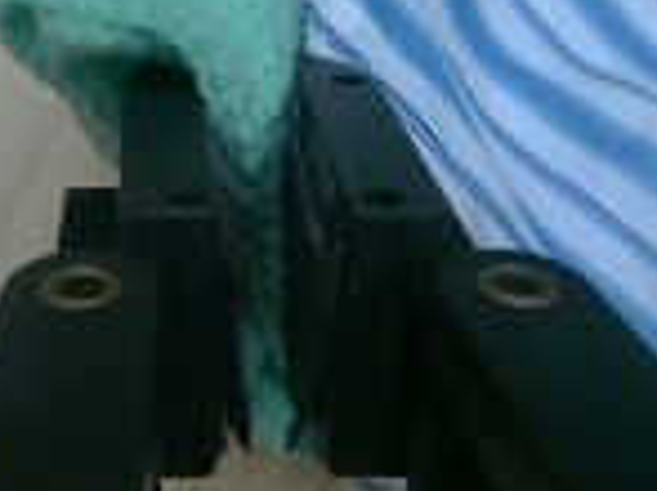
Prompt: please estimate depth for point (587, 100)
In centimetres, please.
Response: 12.2 centimetres.

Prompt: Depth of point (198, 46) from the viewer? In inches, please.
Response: 3.8 inches.

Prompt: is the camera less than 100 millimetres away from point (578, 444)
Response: Yes.

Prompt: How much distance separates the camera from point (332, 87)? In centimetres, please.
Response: 10.0 centimetres.

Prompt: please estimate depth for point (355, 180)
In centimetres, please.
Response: 8.4 centimetres.

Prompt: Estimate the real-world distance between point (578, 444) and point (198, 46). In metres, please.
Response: 0.055 metres.

